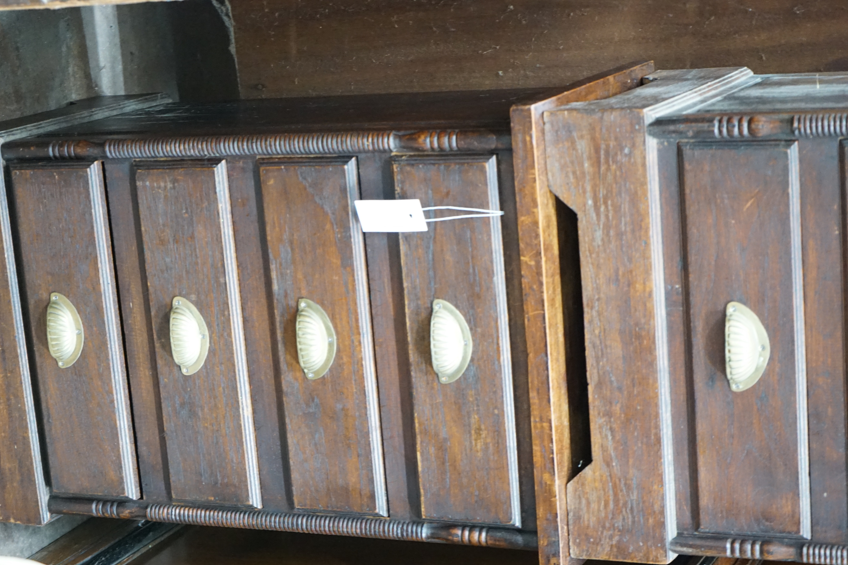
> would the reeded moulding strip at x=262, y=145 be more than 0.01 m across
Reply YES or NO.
YES
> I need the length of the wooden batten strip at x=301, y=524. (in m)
0.53
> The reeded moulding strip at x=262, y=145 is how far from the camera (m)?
1.76
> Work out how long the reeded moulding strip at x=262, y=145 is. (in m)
0.52
